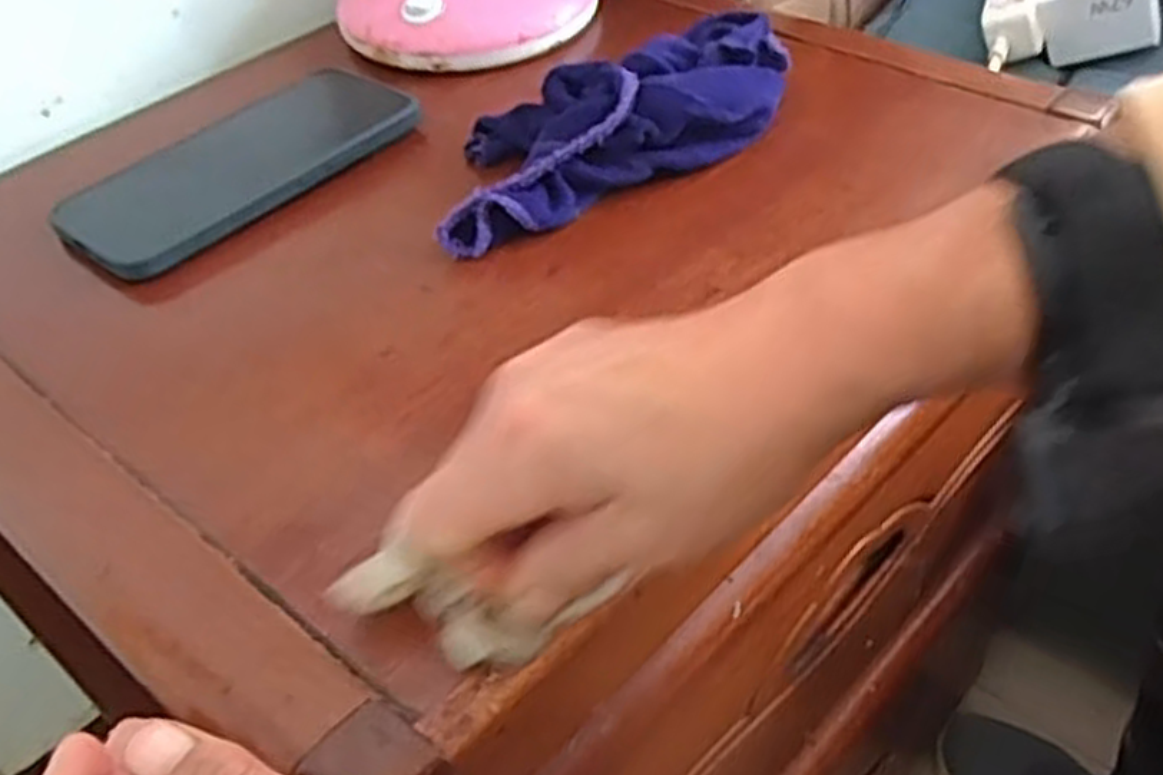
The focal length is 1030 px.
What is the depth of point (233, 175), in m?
0.464
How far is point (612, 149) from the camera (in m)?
0.448
